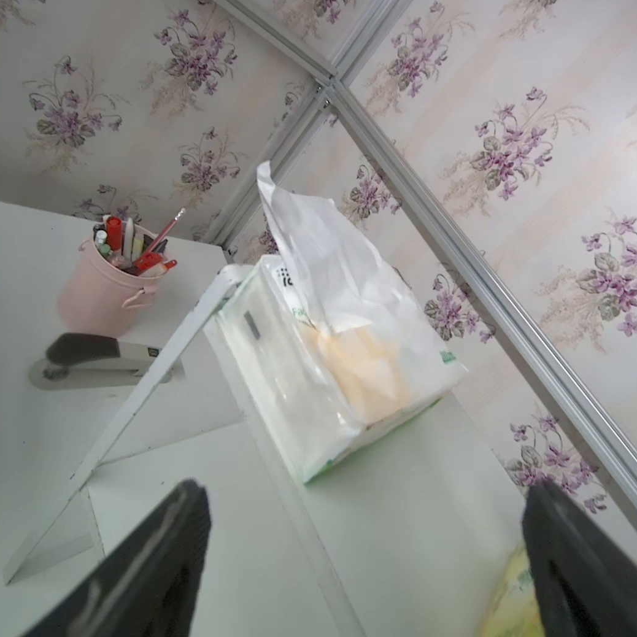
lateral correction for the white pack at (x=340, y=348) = left
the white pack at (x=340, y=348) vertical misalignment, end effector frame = 2.9 centimetres down
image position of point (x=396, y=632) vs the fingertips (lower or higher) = lower
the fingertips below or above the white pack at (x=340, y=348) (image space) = below
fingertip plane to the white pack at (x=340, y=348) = 9.4 centimetres
